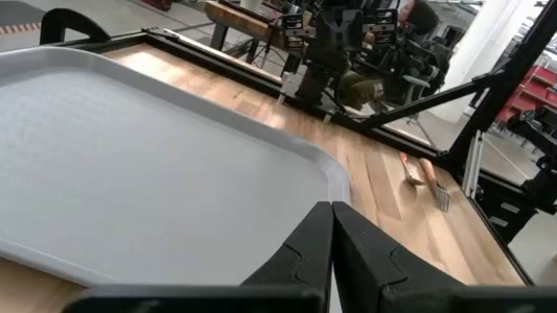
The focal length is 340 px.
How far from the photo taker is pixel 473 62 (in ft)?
13.327

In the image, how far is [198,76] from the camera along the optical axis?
694mm

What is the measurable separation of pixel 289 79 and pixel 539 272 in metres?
2.724

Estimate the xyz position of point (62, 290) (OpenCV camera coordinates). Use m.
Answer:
(-0.142, 0.088, 0.231)

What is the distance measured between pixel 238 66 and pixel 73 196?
0.566 metres

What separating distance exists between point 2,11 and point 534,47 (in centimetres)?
355.9

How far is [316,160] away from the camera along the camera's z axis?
1.740 ft

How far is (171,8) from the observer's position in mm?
4671

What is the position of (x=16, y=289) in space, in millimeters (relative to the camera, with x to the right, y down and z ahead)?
(-164, 84, 222)

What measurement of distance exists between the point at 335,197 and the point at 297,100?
0.339m

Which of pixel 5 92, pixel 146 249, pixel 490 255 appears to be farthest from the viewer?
pixel 490 255

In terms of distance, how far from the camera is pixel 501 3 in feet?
12.462

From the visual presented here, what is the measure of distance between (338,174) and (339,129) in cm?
25.9

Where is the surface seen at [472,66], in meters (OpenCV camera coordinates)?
(2.466, -1.148, 4.101)

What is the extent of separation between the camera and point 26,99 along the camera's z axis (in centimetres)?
40.4

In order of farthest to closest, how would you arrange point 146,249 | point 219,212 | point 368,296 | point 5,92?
point 5,92
point 219,212
point 146,249
point 368,296

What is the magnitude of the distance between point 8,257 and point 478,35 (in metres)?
4.859

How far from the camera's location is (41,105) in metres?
0.405

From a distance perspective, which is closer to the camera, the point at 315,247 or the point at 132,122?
the point at 315,247

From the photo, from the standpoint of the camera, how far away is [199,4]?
504.6cm

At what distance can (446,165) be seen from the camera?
30.06 inches

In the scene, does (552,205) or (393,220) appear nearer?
(393,220)

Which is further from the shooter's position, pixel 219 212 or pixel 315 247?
pixel 219 212
